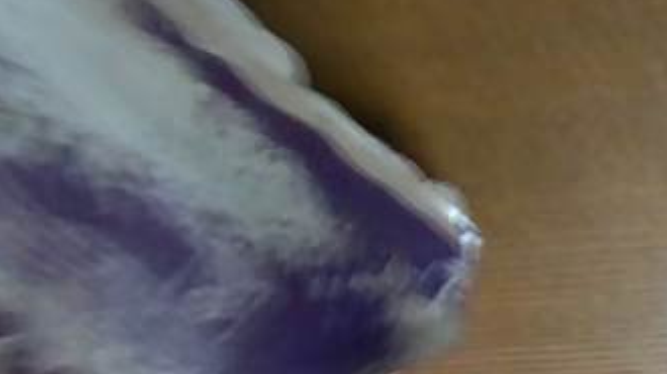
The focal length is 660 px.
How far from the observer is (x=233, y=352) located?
99 mm

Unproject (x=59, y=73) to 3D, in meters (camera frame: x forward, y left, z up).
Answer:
(0.096, 0.038, 0.016)

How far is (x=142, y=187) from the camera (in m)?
0.097

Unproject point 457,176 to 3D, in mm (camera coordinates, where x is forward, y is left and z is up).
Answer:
(135, -26, 2)

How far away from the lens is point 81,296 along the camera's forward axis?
0.099 m

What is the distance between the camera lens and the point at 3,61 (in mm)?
95

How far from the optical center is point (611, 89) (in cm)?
12.4

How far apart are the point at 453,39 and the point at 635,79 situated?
3.6 centimetres

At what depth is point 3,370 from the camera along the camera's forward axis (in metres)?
0.101

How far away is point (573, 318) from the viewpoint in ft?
0.447

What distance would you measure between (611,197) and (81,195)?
97mm

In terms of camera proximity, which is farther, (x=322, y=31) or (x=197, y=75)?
(x=322, y=31)

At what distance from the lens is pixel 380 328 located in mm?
104

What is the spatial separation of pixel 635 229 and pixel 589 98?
0.094 ft

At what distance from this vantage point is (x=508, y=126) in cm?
13.0

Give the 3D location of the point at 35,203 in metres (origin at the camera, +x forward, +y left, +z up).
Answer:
(0.097, 0.043, -0.002)

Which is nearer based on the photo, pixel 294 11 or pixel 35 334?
pixel 35 334

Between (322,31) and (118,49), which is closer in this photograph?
(118,49)

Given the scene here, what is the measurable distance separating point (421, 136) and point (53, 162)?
70 millimetres

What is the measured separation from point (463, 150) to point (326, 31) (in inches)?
1.45

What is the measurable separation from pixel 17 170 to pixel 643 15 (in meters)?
0.109
